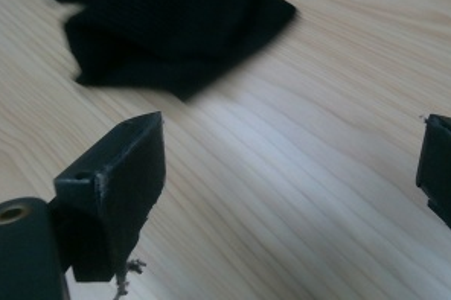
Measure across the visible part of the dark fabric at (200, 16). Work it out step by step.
Actual size ≈ 12.1 cm
Edges: (70, 16), (291, 16)
Size in pixels = 291 - 70 = 221 px
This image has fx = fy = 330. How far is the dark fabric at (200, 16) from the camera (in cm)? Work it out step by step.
Distance from the camera = focal length * actual size / size in pixels = 330 * 12.1 / 221 = 18.1 cm
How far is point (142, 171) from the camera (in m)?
0.08
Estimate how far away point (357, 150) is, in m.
0.15
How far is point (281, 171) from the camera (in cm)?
14.6
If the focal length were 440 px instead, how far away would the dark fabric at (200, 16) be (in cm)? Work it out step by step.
Distance from the camera = focal length * actual size / size in pixels = 440 * 12.1 / 221 = 24.1 cm
